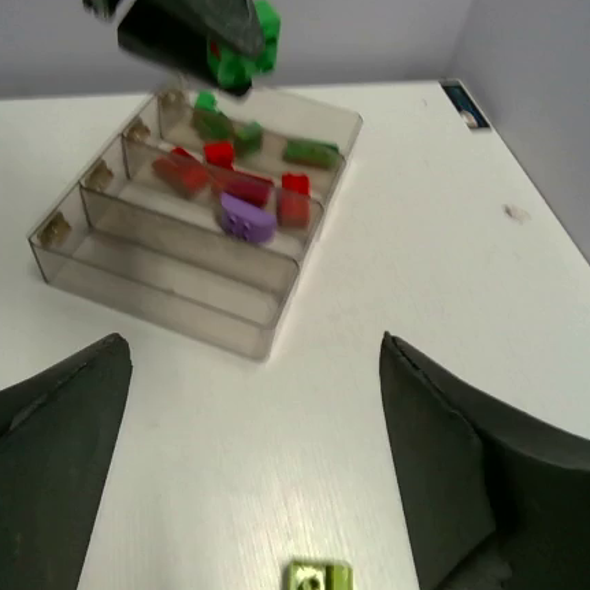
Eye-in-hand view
Input: Suppose the image is rotated 180 degrees. Which of the small green lego near <321, 585> or the purple lego near <247, 222> would end up nearer the top edge?
Output: the small green lego
Input: With only the camera's flash as light, would the small green lego near <321, 585> receive less flash light than the purple lego near <247, 222>?
Output: no
Input: Dragging both straight at the camera, does the small green lego near <321, 585> reach it before the purple lego near <247, 222>?
Output: yes
